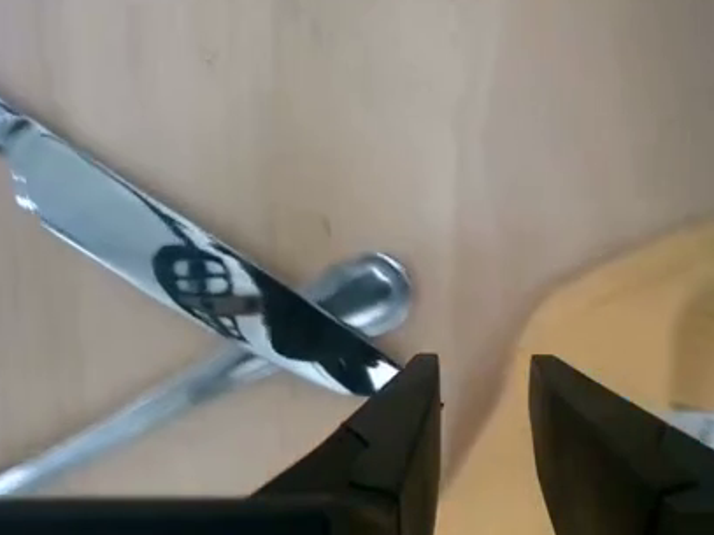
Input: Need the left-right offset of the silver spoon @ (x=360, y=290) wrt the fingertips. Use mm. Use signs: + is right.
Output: -30
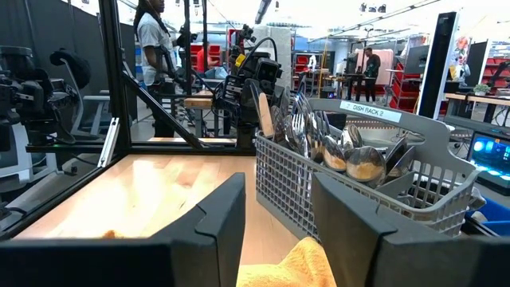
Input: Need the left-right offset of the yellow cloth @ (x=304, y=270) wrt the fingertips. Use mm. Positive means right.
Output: 51
